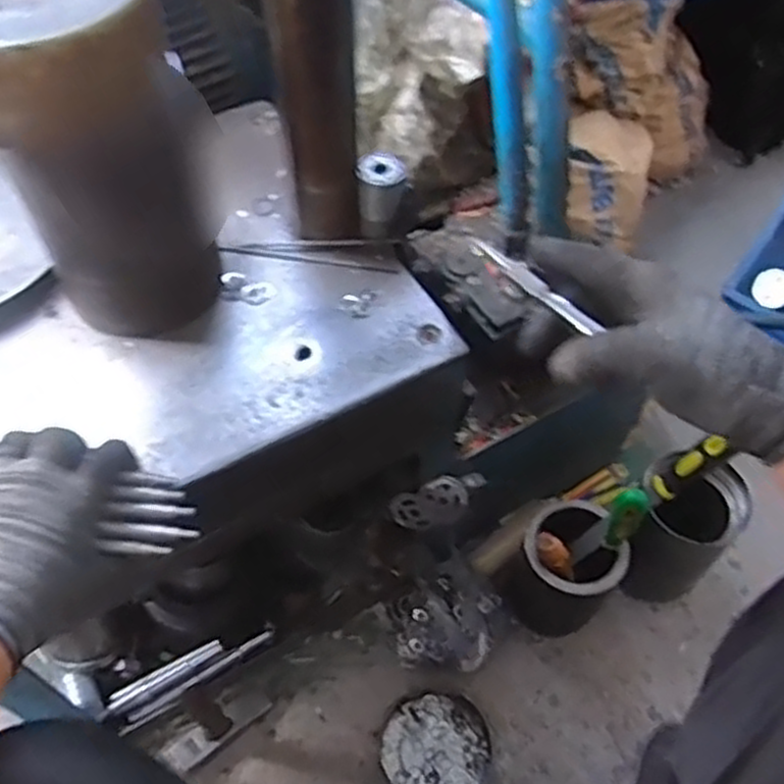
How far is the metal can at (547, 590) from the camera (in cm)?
91.4
